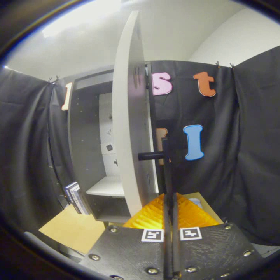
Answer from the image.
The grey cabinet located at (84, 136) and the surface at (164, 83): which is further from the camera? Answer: the surface at (164, 83)
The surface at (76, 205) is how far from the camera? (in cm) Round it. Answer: about 73 centimeters
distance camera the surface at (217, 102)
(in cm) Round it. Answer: about 91 centimeters
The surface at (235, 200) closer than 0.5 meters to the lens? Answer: no
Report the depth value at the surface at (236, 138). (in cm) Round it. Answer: about 91 centimeters
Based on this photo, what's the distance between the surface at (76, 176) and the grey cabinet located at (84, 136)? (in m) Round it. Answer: about 0.24 meters
